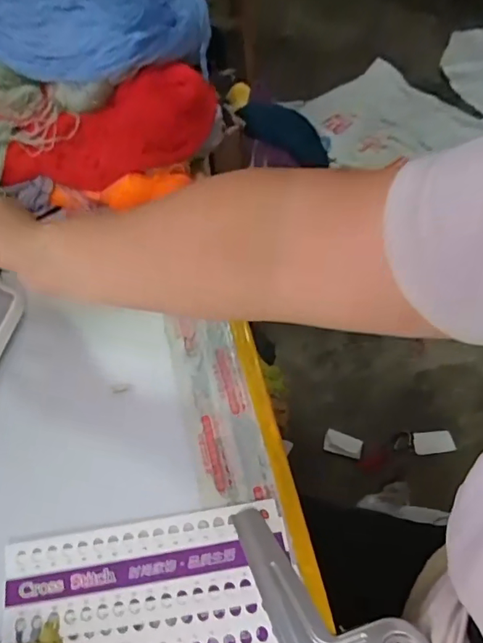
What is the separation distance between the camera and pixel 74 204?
2.144 feet

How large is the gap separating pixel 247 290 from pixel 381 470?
846mm

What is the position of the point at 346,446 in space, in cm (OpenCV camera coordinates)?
(22.9, 29.0, 105.6)

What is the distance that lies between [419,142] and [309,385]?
920mm

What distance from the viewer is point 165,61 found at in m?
0.618

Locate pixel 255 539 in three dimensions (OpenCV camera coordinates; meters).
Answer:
(0.012, 0.192, 0.391)

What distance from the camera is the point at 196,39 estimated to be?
63.6 centimetres

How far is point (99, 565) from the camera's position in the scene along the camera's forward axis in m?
0.377

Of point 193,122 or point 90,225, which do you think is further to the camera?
point 193,122

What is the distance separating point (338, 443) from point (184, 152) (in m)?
0.688

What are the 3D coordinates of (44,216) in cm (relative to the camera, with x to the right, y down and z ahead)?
(-24.8, -11.5, 65.0)

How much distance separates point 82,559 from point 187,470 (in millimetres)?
125

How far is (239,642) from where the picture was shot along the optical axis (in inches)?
13.32

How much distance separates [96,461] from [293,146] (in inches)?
42.31

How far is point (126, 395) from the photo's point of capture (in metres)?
0.493

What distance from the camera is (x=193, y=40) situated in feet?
2.082

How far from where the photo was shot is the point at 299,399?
109.0 centimetres

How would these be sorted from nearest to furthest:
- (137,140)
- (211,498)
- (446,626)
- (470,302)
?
(470,302), (446,626), (211,498), (137,140)

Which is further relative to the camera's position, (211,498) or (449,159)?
(211,498)

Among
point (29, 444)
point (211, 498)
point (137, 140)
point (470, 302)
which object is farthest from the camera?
point (137, 140)

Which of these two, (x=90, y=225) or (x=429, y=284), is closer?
(x=429, y=284)

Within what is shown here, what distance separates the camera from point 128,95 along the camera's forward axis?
0.598 meters

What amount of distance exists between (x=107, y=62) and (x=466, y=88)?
1454 millimetres
